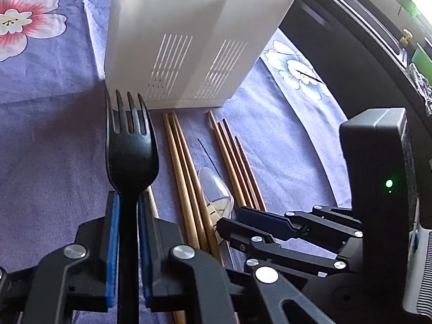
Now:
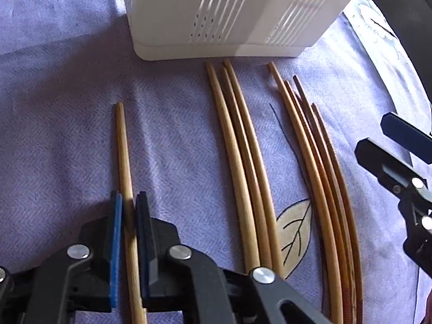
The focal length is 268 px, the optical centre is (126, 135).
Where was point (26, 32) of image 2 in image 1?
[37, 87]
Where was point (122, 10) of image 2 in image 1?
[101, 76]
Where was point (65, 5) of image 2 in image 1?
[63, 70]
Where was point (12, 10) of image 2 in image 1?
[25, 69]
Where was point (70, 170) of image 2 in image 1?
[71, 175]
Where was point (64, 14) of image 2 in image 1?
[62, 77]
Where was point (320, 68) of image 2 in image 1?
[239, 113]
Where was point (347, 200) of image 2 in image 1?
[261, 197]
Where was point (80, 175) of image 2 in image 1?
[77, 178]
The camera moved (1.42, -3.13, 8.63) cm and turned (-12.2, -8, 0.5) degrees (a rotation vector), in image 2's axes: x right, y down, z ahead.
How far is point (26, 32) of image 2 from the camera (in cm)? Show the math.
Same point in image 1: (37, 87)
Lens distortion: too large to triangulate
Depth ≈ 16.7 cm
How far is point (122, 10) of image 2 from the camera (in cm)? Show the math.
Same point in image 1: (101, 76)
Lens distortion: too large to triangulate
Depth ≈ 17.4 cm
